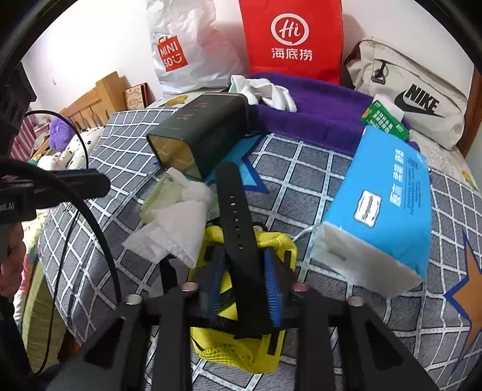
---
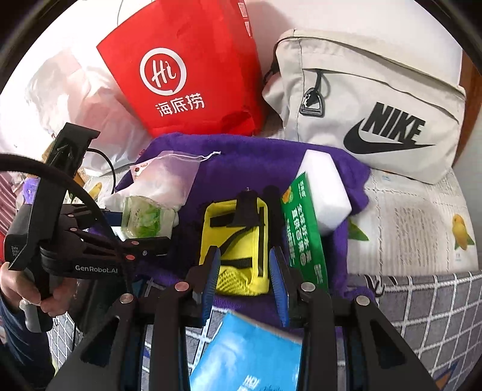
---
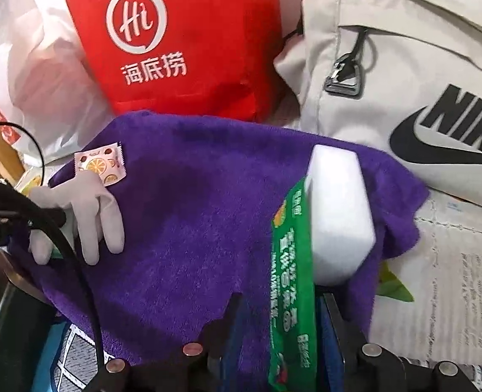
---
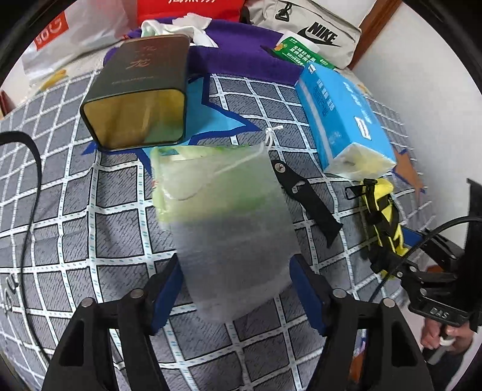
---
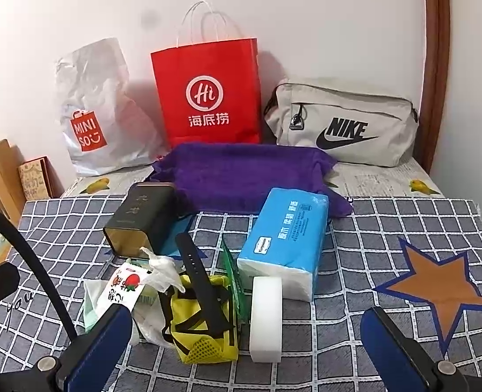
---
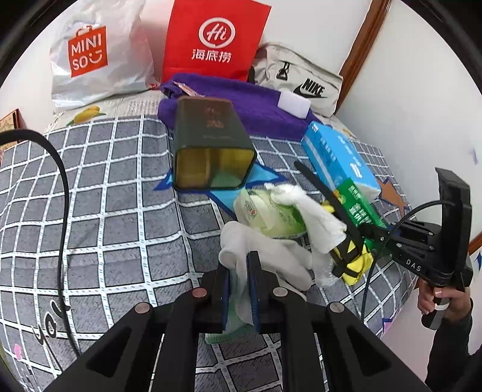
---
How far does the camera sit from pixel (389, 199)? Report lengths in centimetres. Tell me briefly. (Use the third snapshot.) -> Pixel (389, 199) sits 15.6 cm from the camera.
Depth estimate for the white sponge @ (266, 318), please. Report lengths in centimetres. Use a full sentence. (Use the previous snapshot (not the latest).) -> The white sponge @ (266, 318) lies at roughly 23.7 cm from the camera.
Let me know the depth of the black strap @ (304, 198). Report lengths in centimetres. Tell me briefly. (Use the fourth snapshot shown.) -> The black strap @ (304, 198) is at a depth of 15.7 cm.
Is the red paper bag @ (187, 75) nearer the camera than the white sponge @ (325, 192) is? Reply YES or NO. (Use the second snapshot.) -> NO
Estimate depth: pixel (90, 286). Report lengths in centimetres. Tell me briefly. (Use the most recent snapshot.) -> In camera coordinates, pixel (90, 286) has a depth of 11.0 cm.
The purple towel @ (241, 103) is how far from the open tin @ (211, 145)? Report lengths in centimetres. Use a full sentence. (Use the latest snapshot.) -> Between the open tin @ (211, 145) and the purple towel @ (241, 103), the distance is 29.0 cm.
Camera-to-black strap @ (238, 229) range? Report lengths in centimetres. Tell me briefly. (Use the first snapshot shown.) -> The black strap @ (238, 229) is at a depth of 12.2 cm.
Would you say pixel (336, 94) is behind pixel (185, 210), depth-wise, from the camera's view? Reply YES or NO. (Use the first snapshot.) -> YES
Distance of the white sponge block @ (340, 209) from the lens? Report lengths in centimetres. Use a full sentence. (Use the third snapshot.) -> The distance between the lens and the white sponge block @ (340, 209) is 12.6 cm.
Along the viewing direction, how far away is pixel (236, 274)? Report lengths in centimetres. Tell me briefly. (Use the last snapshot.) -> Along the camera's viewing axis, pixel (236, 274) is 10.0 cm out.
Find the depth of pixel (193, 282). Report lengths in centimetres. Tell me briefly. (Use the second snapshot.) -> The distance between the lens and pixel (193, 282) is 8.0 cm.
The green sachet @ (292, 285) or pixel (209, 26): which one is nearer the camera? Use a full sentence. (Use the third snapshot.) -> Depth-wise, of the green sachet @ (292, 285) and pixel (209, 26), the nearer is the green sachet @ (292, 285).
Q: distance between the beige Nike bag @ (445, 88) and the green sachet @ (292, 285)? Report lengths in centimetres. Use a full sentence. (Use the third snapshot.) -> The green sachet @ (292, 285) lies at a distance from the beige Nike bag @ (445, 88) of about 18.0 cm.
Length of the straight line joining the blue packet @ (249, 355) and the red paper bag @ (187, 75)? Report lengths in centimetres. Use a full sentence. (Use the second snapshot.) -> The segment joining the blue packet @ (249, 355) and the red paper bag @ (187, 75) has a length of 31.9 cm.
